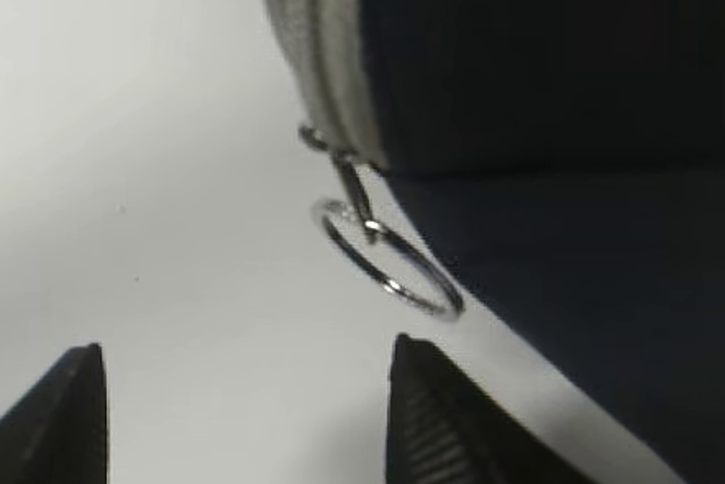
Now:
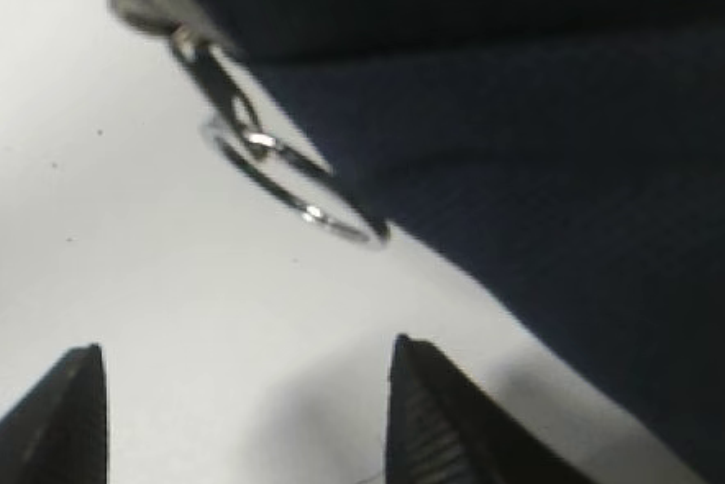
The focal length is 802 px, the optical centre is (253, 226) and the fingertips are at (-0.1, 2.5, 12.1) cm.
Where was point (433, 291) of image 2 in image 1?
[496, 360]
